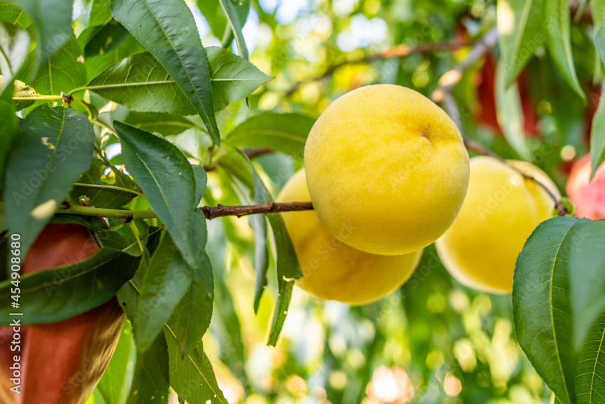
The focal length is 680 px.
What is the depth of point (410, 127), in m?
0.29
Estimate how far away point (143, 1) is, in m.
0.27
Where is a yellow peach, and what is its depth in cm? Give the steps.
Pixel: (385, 170)
Edges: (356, 90), (416, 248)
Span in pixels = √((416 - 356)² + (248 - 90)²) = 169 px
True span ≈ 7.1 cm
Depth = focal length · true span / span in pixels = 680 · 7.1 / 169 = 28.6 cm
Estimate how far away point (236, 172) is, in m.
0.36
